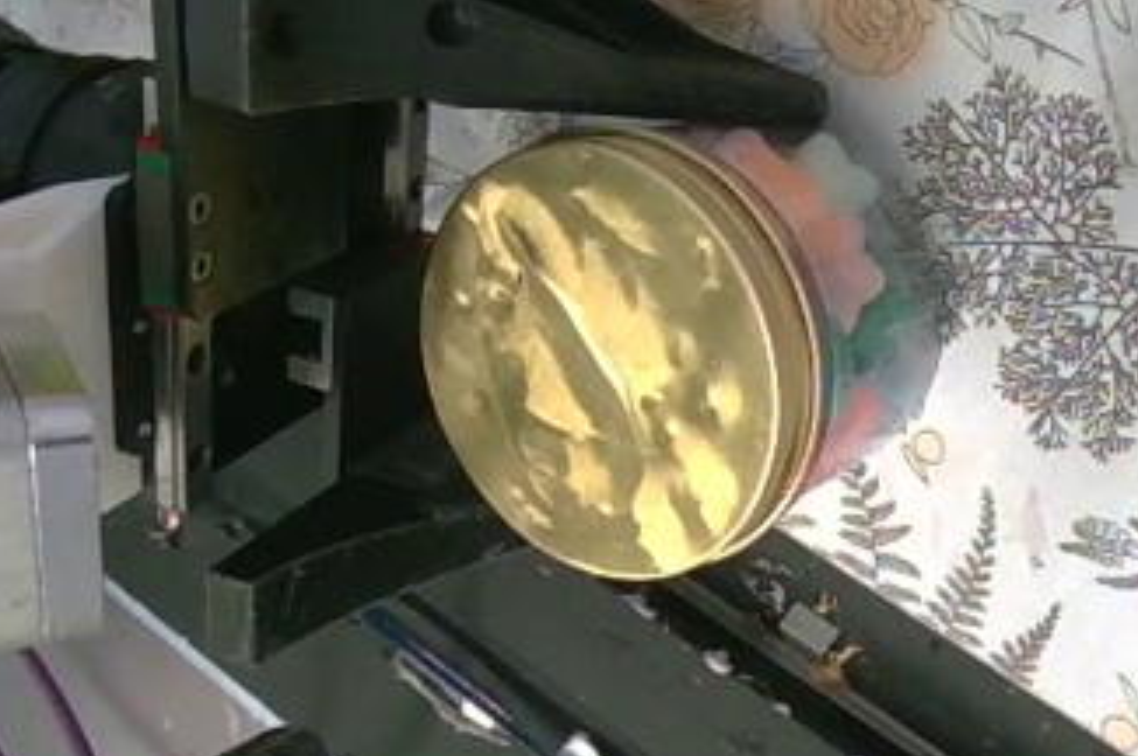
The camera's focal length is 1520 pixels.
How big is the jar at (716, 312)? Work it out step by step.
Physical size ≈ 9.5 cm
Edge pixels: (444, 431), (887, 238)
Apparent size = sqrt((887 - 444)^2 + (431 - 238)^2) = 483 px
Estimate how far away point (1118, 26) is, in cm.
27.4
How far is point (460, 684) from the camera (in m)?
0.427
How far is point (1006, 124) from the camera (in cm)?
29.1
